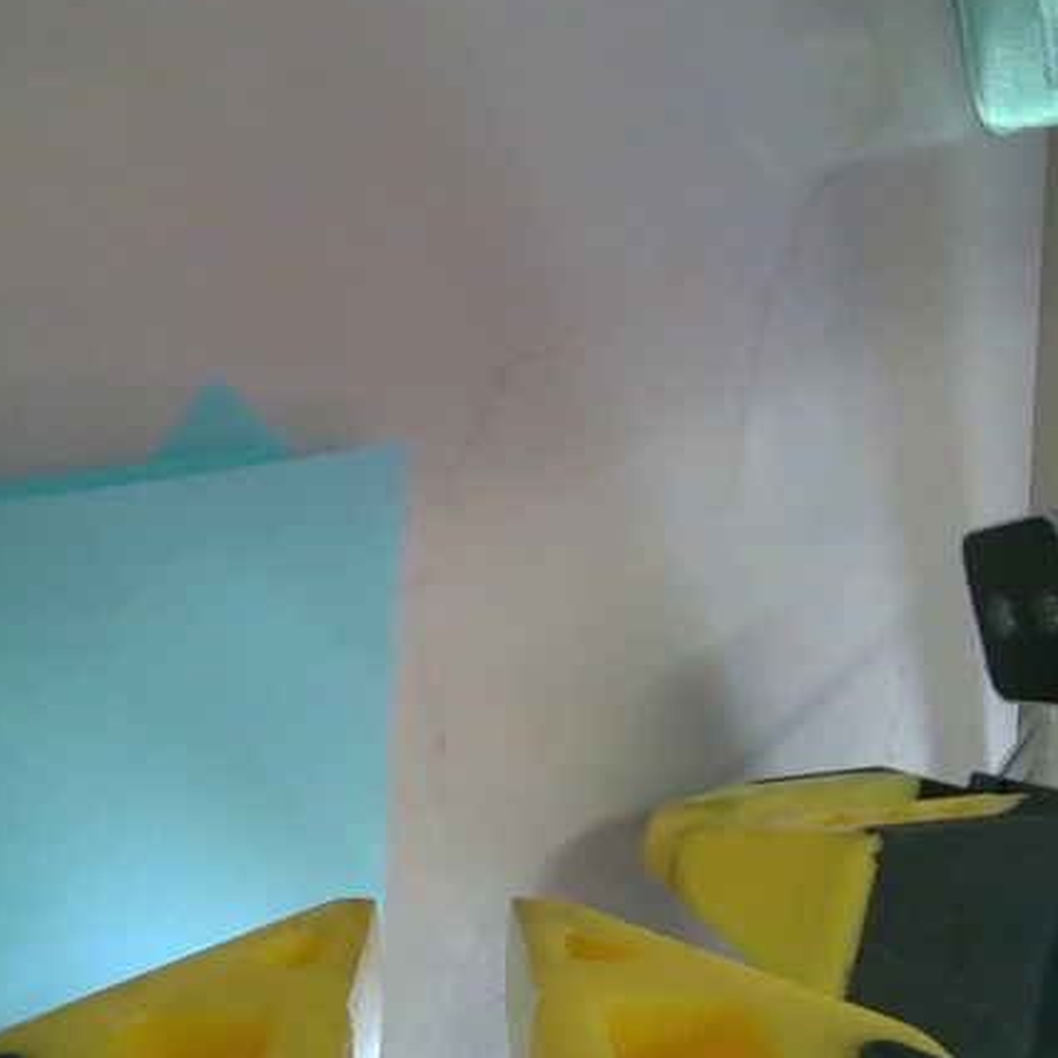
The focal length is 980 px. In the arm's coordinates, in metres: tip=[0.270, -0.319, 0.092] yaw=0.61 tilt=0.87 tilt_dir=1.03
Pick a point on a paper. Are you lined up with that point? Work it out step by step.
Paper: pixel (90, 710)
Where the gripper would land if lowered vertically: (68, 778)
Error right in the image ≈ 0.005 m
Error up in the image ≈ 0.010 m
Image right, in the arm's axes = (cos(yaw), sin(yaw)) = (cos(0.61), sin(0.61)) = (0.820, 0.573)
Image up, in the arm's axes = (-sin(yaw), cos(yaw)) = (-0.573, 0.820)
Move = error right × image right + error up × image up = 0.005 × (0.820, 0.573) + 0.010 × (-0.573, 0.820) = (-0.002, 0.011) m
Target = tip + move = (0.270, -0.319) + (-0.002, 0.011) = (0.268, -0.308) m
Length of the move = √((-0.002)² + 0.011²) = 0.011 m
Lined up (within 0.02 m)? 0.011 < 0.02, so yes
